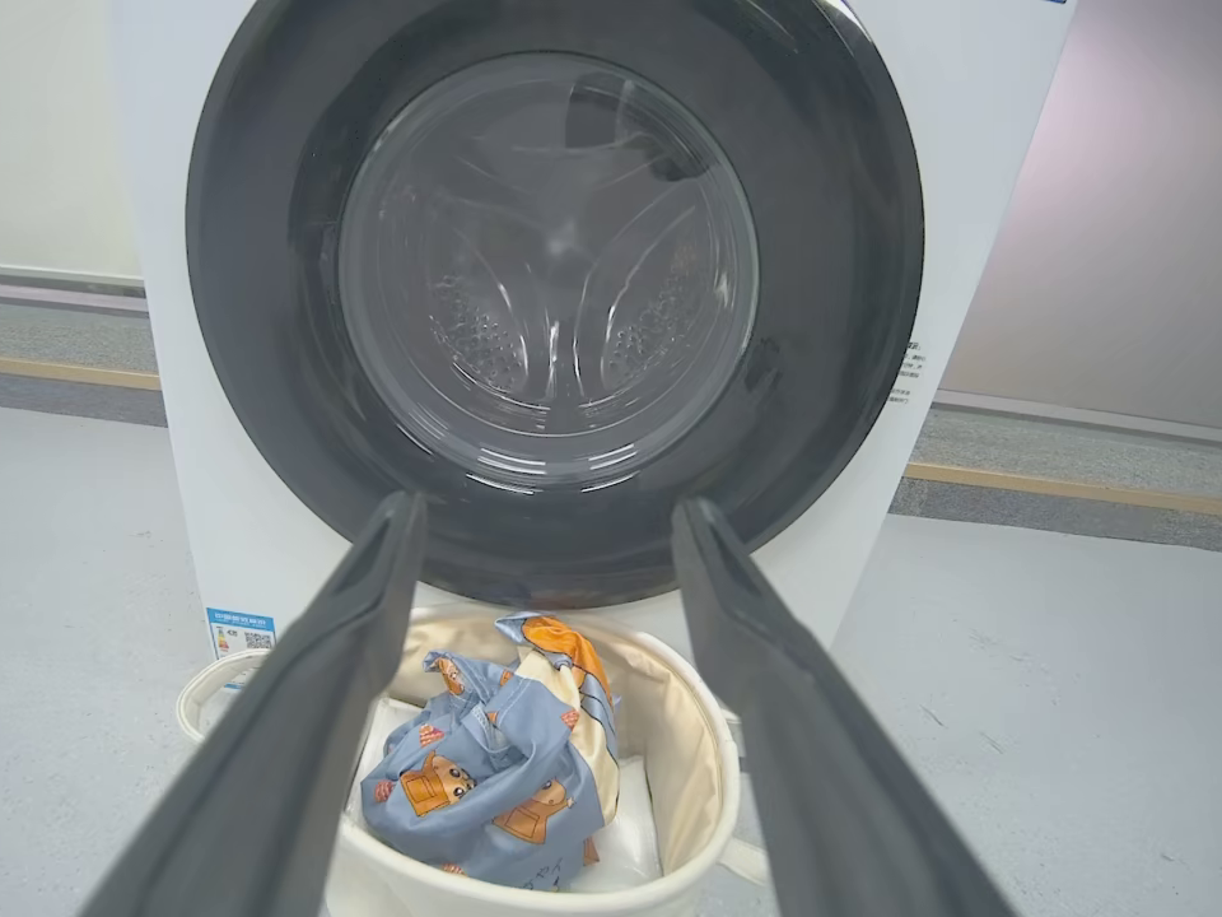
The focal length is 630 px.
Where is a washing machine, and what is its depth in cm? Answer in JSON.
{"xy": [568, 240], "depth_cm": 44.6}
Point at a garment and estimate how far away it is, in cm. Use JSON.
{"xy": [495, 781], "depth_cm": 42.3}
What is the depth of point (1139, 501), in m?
1.24
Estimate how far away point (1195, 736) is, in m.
0.79
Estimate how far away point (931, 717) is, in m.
0.79
